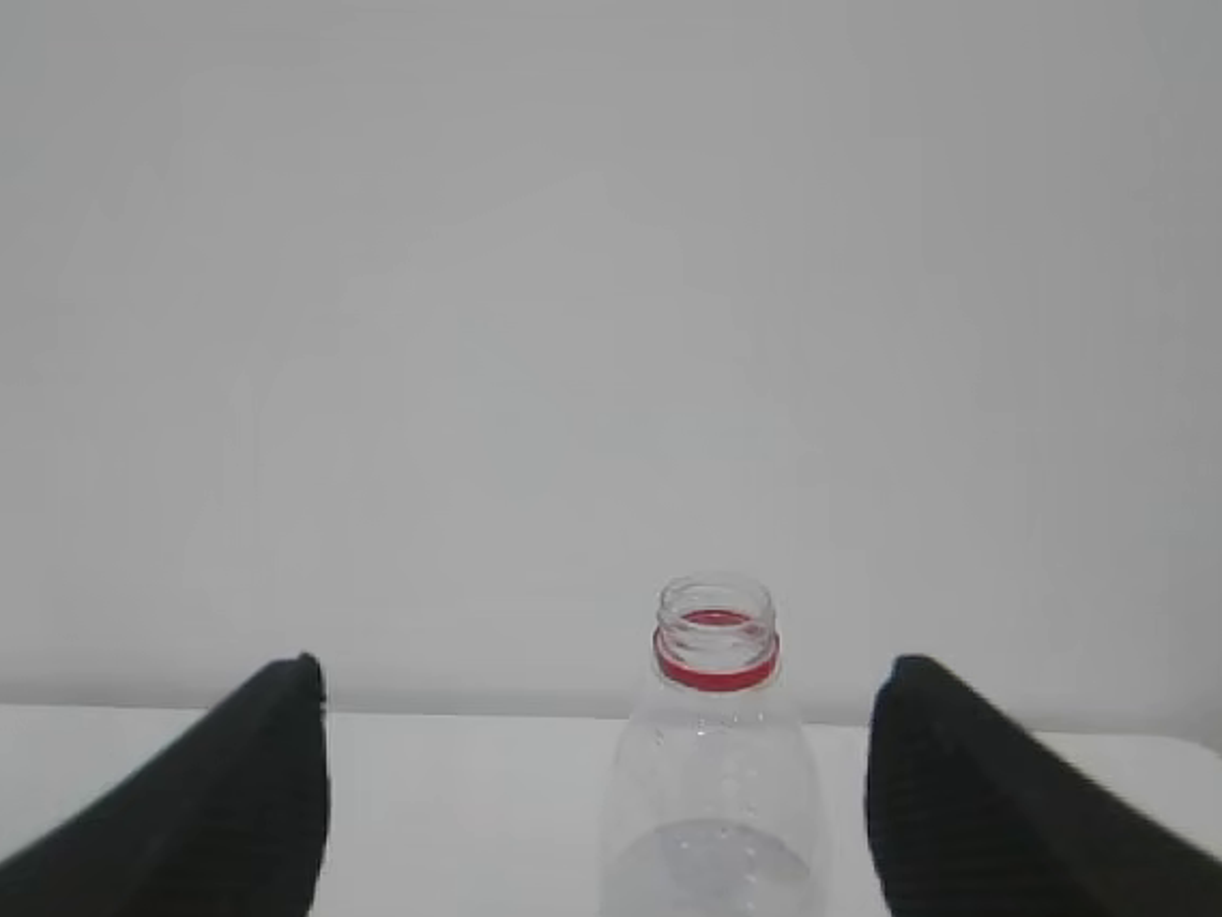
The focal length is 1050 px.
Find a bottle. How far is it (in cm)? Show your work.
Location: (714, 860)
Endpoints: (604, 802), (819, 802)
Span in the image = 819 - 604 = 215 px
Physical span ~ 5.7 cm
Depth = focal length * physical span / span in the image = 1050 * 5.7 / 215 = 27.8 cm
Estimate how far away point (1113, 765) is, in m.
0.531
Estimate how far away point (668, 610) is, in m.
0.267
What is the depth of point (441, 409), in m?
0.518
